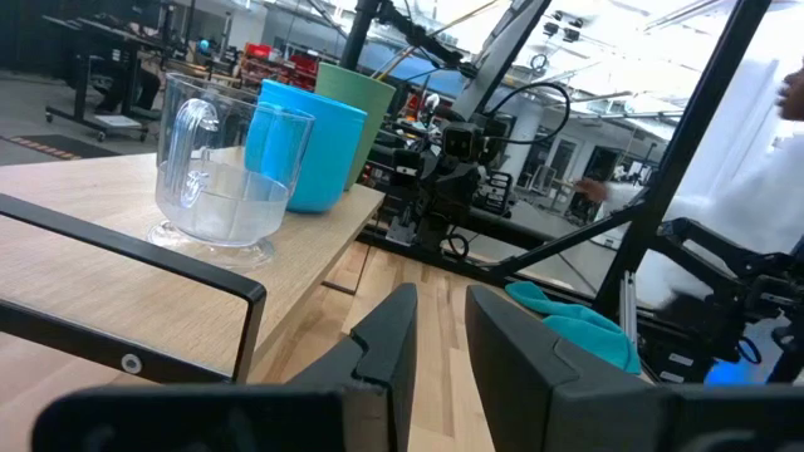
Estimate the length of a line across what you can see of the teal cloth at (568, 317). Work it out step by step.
True size: about 23.4 cm
Endpoints: (509, 285), (637, 356)
Apparent size = sqrt((637 - 509)^2 + (356 - 285)^2) = 146 px
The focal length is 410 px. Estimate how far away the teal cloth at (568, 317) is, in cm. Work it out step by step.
Depth = focal length * true size / apparent size = 410 * 23.4 / 146 = 65.7 cm
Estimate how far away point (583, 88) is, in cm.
461.8
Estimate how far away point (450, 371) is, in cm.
43.9
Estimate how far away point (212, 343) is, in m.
0.149
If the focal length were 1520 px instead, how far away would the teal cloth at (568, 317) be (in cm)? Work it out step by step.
Depth = focal length * true size / apparent size = 1520 * 23.4 / 146 = 243.6 cm
